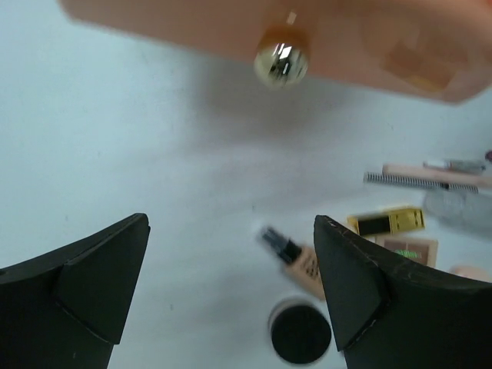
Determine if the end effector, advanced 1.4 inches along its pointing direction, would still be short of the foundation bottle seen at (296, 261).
Yep
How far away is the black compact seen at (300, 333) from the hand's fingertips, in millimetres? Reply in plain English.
Distance from the claw tips to the black compact seen at (300, 333) is estimated at 213 millimetres.
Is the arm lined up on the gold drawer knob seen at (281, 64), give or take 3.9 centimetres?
Nope
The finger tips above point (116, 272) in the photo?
Yep.
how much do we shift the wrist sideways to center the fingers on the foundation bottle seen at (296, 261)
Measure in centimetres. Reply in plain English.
The lateral move that lines the hand up with the foundation bottle seen at (296, 261) is 6.1 centimetres to the right.
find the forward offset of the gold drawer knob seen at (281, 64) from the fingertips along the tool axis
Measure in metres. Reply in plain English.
The gripper's remaining advance to be level with the gold drawer knob seen at (281, 64) is 0.032 metres.
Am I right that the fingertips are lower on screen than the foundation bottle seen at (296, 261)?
Nope.
